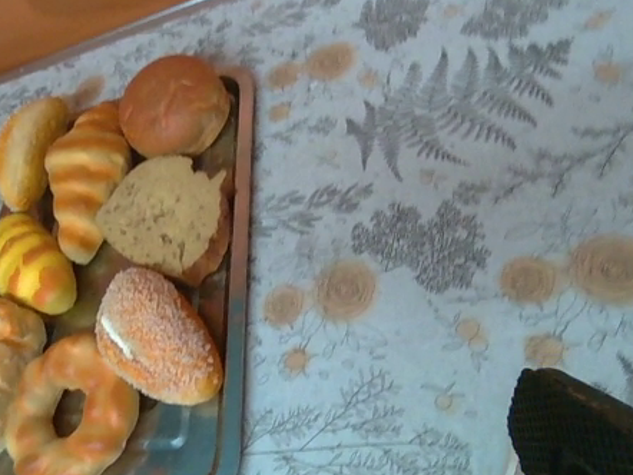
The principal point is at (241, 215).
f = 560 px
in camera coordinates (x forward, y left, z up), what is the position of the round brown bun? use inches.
[17.1, 2.1, 3.4]
